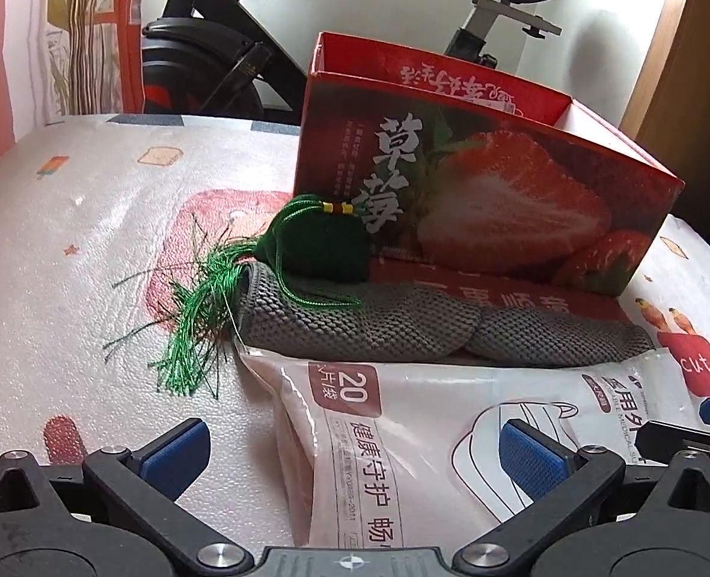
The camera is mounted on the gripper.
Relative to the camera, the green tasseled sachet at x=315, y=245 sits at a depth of 10.2 inches.
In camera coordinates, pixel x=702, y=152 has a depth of 25.2 inches.
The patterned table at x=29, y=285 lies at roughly 9.6 inches from the camera.
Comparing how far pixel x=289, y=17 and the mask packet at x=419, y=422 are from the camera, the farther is pixel x=289, y=17.
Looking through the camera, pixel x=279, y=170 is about 16.8 inches away.
